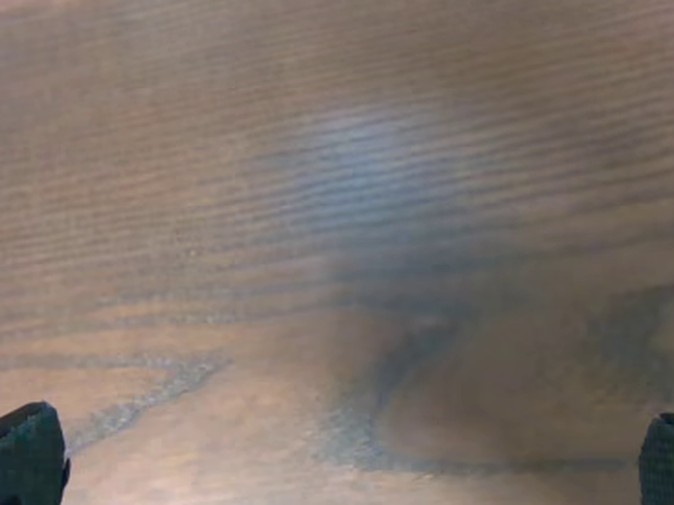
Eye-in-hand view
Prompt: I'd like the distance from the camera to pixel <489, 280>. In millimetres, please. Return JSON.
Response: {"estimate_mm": 208}

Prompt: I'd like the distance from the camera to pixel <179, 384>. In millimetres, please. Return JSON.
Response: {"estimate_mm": 211}

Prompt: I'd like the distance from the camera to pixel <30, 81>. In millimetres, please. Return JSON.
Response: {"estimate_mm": 263}

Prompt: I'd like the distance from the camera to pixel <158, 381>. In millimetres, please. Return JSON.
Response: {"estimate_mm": 213}

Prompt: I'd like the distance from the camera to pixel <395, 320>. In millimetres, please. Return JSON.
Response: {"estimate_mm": 208}

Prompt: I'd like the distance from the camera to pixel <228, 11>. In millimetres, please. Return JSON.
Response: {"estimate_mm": 260}

